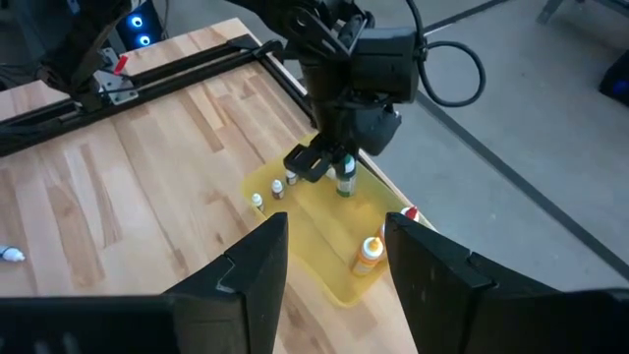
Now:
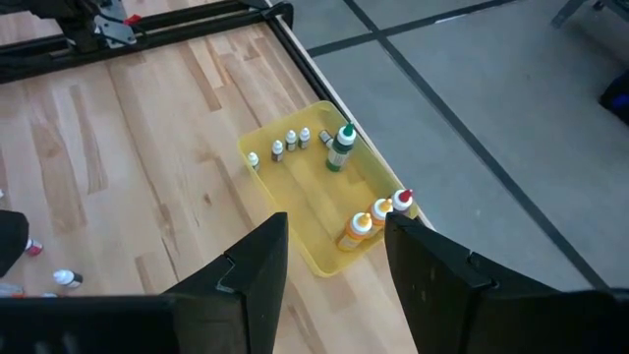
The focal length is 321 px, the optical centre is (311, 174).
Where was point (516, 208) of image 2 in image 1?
[531, 208]
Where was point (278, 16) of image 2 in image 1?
[269, 53]
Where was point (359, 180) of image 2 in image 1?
[365, 203]
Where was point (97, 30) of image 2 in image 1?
[101, 90]
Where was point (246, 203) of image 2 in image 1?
hidden
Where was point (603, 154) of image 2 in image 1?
[613, 142]
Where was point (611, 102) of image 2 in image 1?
[612, 89]
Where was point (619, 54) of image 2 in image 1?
[611, 41]
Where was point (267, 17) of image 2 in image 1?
[258, 55]
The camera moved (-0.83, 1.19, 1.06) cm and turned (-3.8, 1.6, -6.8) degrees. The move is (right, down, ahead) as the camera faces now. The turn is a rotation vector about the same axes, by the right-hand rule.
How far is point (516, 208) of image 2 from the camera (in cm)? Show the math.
Same point in image 1: (531, 208)
Lens distortion: small
Without the rotation = (531, 208) rotated by (3.8, -1.6, 6.8) degrees = (512, 211)
Parallax in x = 512 - 516 = -4 px, too small to triangulate
Depth by eye ~ 162.9 cm
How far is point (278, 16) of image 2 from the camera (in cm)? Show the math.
Same point in image 1: (269, 53)
Lens distortion: small
Without the rotation = (269, 53) rotated by (3.8, -1.6, 6.8) degrees = (275, 23)
Parallax in y = 23 - 16 = 7 px, too small to triangulate
Depth by eye ~ 73.5 cm
